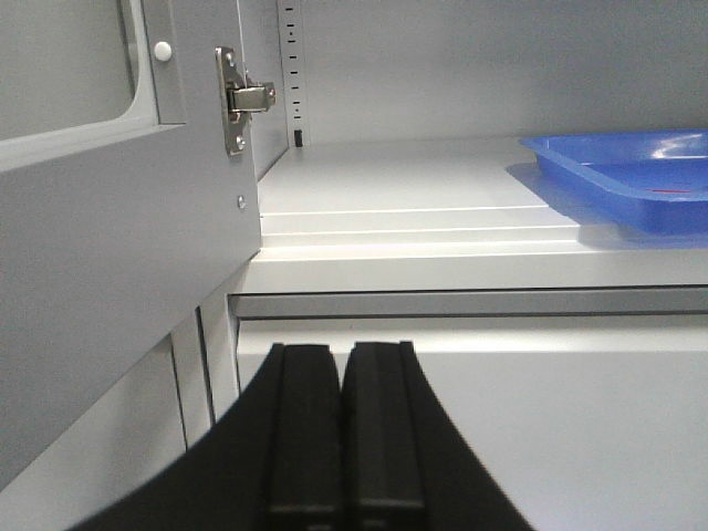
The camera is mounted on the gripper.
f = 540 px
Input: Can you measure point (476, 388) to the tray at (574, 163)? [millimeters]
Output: 188
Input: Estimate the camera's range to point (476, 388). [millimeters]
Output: 368
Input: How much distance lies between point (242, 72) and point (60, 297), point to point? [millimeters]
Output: 196
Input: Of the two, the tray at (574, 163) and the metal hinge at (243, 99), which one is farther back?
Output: tray
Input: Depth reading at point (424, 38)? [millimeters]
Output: 718
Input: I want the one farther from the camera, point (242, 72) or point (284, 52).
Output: point (284, 52)
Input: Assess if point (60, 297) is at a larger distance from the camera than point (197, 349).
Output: No.
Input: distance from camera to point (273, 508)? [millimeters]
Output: 68
